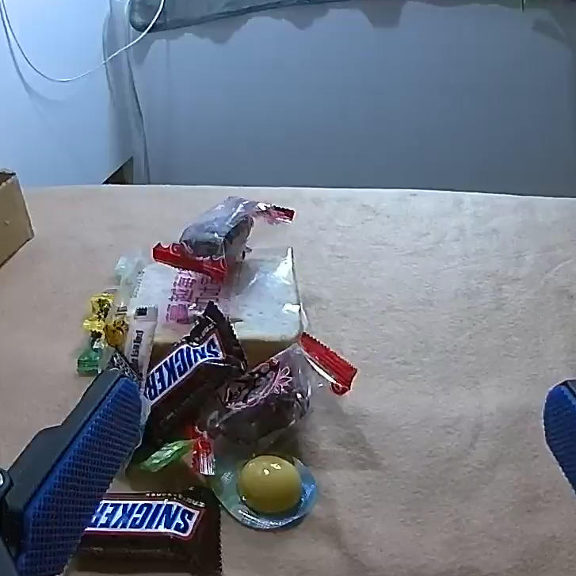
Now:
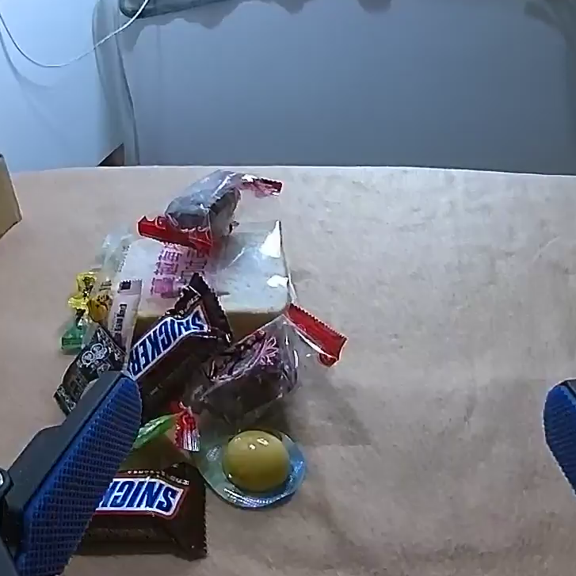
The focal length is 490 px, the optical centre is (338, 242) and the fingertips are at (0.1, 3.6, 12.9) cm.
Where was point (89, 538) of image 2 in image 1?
[107, 555]
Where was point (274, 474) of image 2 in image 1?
[286, 497]
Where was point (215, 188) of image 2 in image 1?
[228, 216]
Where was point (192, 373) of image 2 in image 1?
[206, 399]
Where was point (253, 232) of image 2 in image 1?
[265, 258]
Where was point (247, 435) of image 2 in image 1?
[261, 460]
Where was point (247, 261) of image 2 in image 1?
[260, 288]
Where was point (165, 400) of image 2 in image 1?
[181, 424]
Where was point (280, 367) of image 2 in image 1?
[293, 395]
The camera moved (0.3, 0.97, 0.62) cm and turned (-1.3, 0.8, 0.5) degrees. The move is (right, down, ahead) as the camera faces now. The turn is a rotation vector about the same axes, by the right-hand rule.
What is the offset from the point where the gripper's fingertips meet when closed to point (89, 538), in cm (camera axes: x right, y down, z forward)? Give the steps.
In image 1: (107, 555)
Lens distortion: too large to triangulate
Depth by eye ≈ 15.7 cm
Right of the camera ≈ -10.4 cm
Down from the camera ≈ 12.4 cm
From the fingertips = (right, down, depth) - fingertips = (-10.4, 12.4, 15.7) - (0.1, 3.6, 12.9) = (-10.5, 8.8, 2.8) cm
Would closing now pinch that exact spot? no
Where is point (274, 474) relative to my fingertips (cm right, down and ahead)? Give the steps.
In image 1: (286, 497)
Lens distortion: too large to triangulate
Depth by eye ≈ 18.1 cm
Right of the camera ≈ -2.6 cm
Down from the camera ≈ 9.4 cm
From the fingertips = (right, down, depth) - fingertips = (-2.6, 9.4, 18.1) - (0.1, 3.6, 12.9) = (-2.7, 5.8, 5.2) cm
Would closing now pinch that exact spot? no
